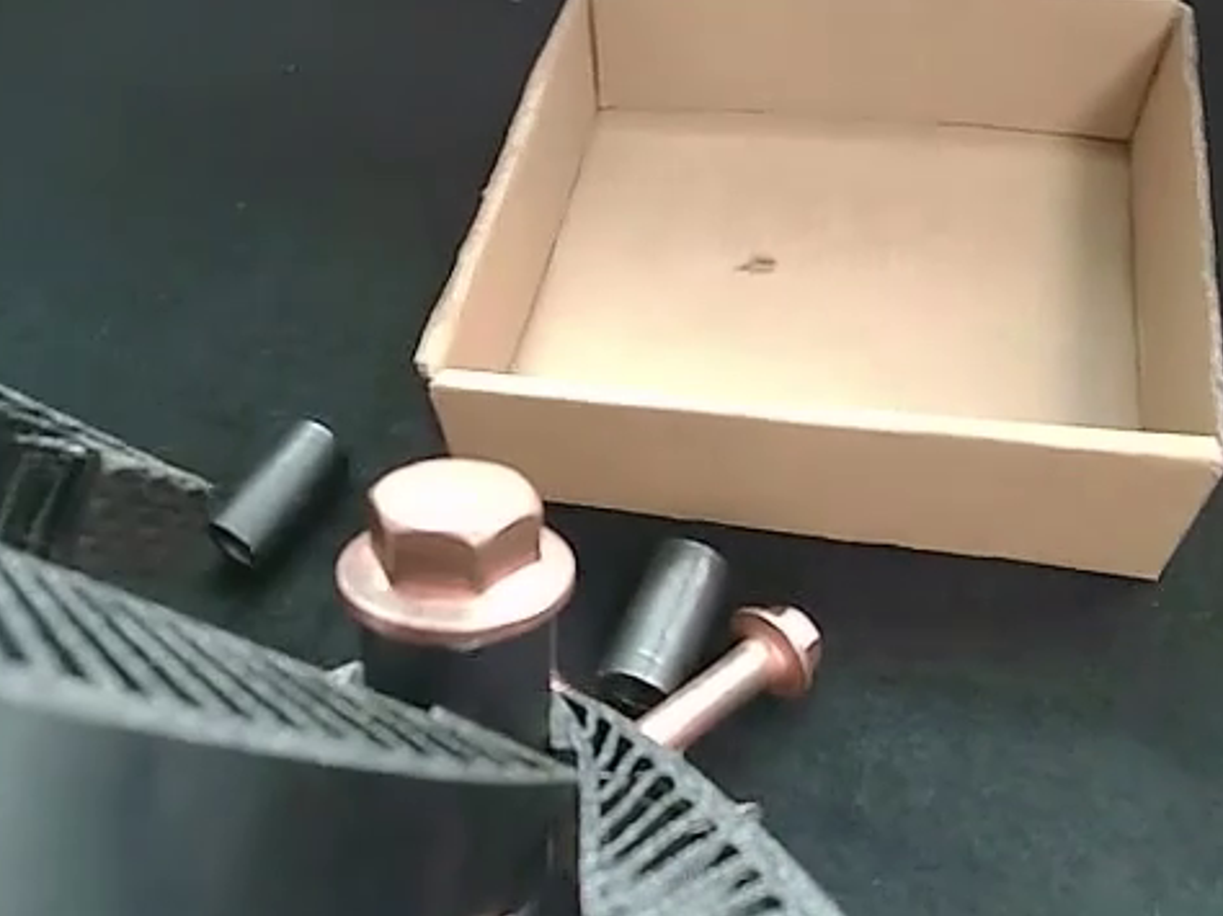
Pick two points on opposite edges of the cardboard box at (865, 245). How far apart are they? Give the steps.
Physical span ~ 16.8 cm
Opposite edges: (482, 197), (1217, 290)
Span in the image = sqrt((1217 - 482)**2 + (290 - 197)**2) = 741 px
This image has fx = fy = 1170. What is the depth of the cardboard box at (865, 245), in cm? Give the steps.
Distance from the camera = focal length * physical span / span in the image = 1170 * 16.8 / 741 = 26.5 cm
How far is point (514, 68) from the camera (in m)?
0.411
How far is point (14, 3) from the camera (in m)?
0.494
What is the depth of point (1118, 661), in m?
0.245
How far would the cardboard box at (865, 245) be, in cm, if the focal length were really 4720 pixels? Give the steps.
Distance from the camera = focal length * physical span / span in the image = 4720 * 16.8 / 741 = 107.0 cm
